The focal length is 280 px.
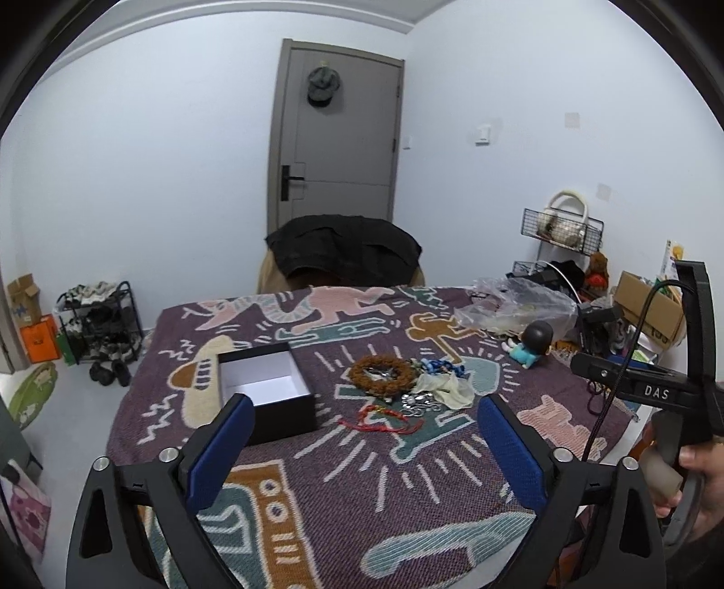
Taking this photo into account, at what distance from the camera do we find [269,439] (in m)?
0.28

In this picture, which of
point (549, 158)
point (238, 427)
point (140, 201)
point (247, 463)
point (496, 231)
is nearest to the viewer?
point (238, 427)

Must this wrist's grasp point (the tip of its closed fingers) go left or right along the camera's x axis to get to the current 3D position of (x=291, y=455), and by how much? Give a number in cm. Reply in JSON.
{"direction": "left", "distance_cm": 8.1}

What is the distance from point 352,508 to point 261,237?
1739 millimetres

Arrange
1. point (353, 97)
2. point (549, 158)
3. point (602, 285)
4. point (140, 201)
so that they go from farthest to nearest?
point (353, 97) → point (140, 201) → point (549, 158) → point (602, 285)

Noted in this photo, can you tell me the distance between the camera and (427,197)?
5.053ft

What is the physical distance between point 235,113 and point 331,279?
1383mm

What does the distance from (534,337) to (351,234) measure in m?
0.62

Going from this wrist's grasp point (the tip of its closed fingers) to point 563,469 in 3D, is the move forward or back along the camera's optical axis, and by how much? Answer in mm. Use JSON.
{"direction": "back", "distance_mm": 73}

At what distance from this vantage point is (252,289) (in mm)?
1802

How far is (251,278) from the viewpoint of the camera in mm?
1768

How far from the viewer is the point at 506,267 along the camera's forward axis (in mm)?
1083

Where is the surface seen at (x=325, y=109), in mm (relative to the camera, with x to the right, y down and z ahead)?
(-254, -1324, 1431)

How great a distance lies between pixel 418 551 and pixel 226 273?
72.73 inches

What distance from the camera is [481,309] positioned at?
0.59 meters

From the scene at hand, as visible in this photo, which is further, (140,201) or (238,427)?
(140,201)

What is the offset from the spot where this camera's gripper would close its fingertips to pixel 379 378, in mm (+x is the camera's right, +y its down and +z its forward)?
(23, 57, 267)

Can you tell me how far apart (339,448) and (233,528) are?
0.499 feet

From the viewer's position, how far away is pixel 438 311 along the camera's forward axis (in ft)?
2.11

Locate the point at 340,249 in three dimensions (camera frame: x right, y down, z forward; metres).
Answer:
(-0.075, -0.201, 0.835)

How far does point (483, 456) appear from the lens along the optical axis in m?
0.28

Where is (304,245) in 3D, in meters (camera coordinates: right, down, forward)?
(-0.174, -0.201, 0.781)

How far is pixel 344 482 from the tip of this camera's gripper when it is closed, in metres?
0.18

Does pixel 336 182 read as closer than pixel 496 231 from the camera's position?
No

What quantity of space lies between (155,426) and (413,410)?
1.136 ft

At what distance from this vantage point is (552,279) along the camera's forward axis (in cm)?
57.2

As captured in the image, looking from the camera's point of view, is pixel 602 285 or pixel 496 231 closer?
pixel 602 285
